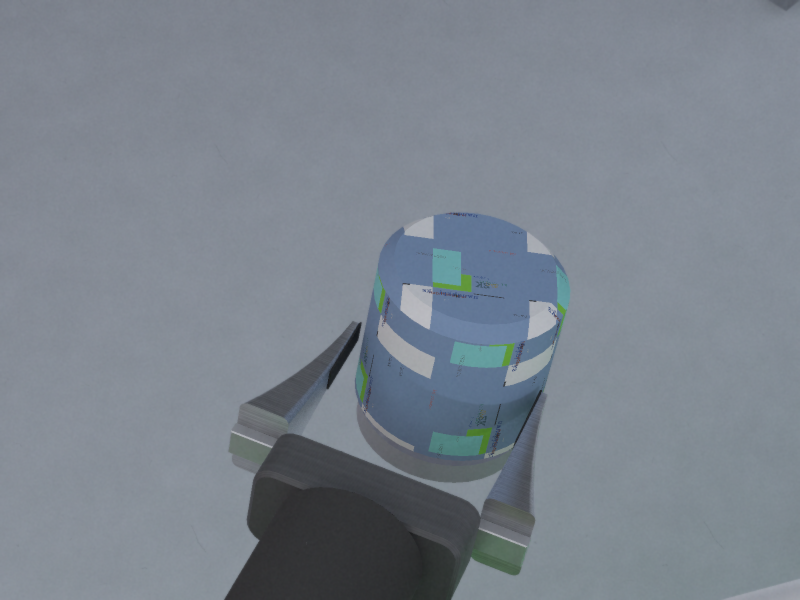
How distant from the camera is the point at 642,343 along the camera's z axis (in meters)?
2.203

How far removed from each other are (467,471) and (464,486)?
1.166 m

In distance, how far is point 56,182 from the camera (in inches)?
92.11

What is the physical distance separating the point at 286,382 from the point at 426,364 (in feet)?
0.196

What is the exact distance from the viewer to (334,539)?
0.795 metres

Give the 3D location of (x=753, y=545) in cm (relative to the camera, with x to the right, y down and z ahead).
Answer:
(34.7, 24.1, 205.1)

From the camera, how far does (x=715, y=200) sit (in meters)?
2.325

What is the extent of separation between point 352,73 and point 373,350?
155.9cm

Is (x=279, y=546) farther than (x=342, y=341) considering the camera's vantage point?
No

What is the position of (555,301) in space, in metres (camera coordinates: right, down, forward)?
(0.067, 0.001, 0.894)

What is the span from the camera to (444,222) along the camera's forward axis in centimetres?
92.0

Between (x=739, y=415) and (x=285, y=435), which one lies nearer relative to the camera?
(x=285, y=435)

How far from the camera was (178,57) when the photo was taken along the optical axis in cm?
246.0

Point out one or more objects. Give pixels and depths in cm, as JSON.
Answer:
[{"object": "jar", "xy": [457, 344], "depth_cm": 87.5}]

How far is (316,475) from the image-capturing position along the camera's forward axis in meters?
0.833

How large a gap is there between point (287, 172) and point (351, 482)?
1535mm

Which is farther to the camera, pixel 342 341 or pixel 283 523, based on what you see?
pixel 342 341

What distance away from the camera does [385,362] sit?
905 mm
